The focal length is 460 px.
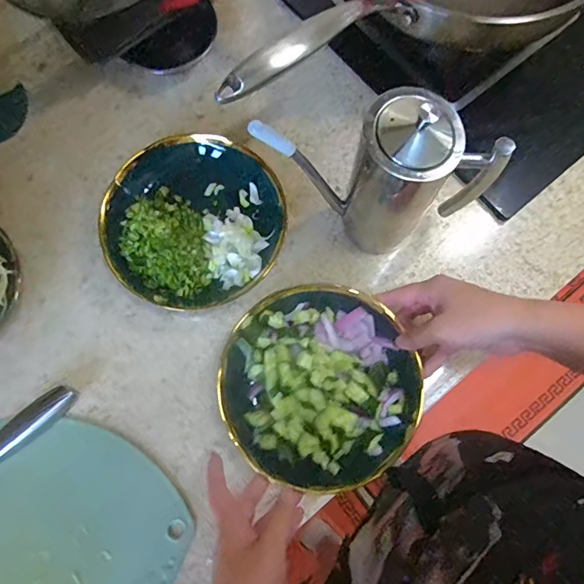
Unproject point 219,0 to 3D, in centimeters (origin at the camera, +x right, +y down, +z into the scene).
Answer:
(-9.4, -38.2, 59.6)

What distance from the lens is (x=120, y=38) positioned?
0.533m

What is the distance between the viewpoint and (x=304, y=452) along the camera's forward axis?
16.99 inches

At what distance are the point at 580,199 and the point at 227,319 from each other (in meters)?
0.425

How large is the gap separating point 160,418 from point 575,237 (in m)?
0.496

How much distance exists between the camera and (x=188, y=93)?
0.574m

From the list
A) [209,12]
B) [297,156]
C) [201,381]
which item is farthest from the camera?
[209,12]

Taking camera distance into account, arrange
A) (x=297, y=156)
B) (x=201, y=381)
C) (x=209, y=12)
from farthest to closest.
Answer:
(x=209, y=12)
(x=201, y=381)
(x=297, y=156)

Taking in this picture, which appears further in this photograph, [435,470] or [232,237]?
[435,470]

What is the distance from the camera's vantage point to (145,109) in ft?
1.878

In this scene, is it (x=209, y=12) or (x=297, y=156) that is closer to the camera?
(x=297, y=156)

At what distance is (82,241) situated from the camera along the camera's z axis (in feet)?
1.712

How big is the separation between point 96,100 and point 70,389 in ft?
1.170

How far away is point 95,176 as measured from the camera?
55.0 cm

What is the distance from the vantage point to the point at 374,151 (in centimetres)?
34.9

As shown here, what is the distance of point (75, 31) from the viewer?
516 mm

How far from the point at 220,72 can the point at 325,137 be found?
16.3 centimetres

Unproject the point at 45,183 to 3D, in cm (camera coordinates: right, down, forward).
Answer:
(-29.1, -12.8, 53.8)

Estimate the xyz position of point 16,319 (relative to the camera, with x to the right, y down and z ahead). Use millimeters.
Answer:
(-295, 30, 488)

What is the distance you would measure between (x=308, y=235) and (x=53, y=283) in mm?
288

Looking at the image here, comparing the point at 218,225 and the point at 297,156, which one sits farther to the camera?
the point at 218,225

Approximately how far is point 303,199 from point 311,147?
2.81 inches

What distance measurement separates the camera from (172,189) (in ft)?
1.695
